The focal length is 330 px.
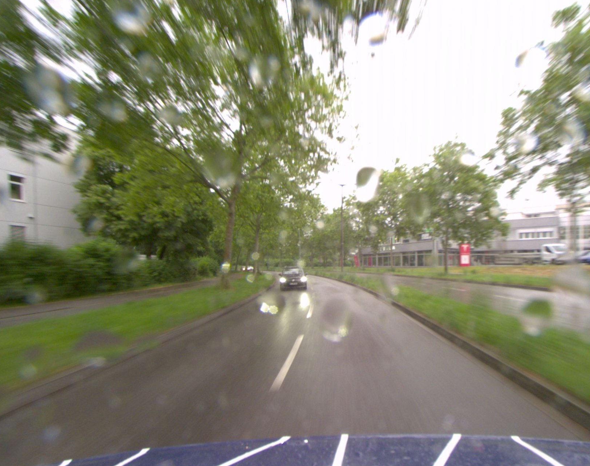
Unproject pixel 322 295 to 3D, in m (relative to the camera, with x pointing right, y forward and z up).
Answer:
(1.63, 17.78, -3.43)

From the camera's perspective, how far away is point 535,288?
48.1ft

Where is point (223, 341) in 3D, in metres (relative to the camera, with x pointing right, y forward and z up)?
(-1.60, 7.92, -2.56)

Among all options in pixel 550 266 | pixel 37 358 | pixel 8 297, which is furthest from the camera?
pixel 550 266

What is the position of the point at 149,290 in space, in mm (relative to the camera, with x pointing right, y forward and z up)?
(-9367, 23556, -3937)

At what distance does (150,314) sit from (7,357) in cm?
507

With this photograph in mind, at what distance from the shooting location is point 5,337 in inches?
332

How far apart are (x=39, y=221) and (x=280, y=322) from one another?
29687 mm

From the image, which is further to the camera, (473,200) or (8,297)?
(473,200)

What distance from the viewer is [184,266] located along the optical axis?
3435cm

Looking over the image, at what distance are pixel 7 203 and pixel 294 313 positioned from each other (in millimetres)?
28355

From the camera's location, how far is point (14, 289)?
14.1 metres

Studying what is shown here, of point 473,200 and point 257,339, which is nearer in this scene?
point 257,339

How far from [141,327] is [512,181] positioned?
18.9 metres

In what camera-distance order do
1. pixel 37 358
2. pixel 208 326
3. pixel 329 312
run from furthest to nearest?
pixel 329 312
pixel 208 326
pixel 37 358

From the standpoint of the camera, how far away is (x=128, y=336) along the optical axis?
8028 millimetres

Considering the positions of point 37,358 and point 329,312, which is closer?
point 37,358

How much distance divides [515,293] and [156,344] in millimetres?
14509

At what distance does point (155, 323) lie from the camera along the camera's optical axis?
9.13m

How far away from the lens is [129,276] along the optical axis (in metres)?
23.2

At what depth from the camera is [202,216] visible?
1443 inches

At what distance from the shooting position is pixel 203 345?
7.67 meters

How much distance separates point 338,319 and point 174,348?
464 cm
